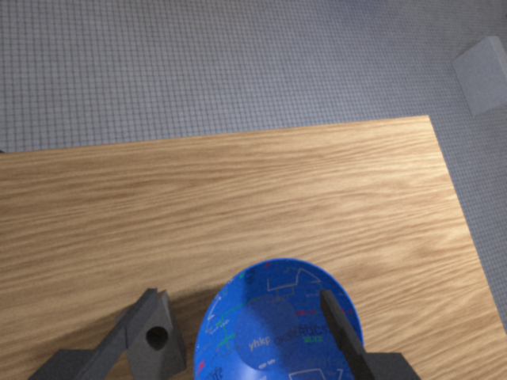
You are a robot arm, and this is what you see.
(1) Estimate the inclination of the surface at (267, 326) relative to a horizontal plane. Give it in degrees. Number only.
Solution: 0
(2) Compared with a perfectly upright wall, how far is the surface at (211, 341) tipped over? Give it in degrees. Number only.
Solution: 41
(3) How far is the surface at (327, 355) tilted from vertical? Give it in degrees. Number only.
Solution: 43
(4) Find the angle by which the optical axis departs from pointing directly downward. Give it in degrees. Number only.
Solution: 19
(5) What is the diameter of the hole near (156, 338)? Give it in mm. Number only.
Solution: 22
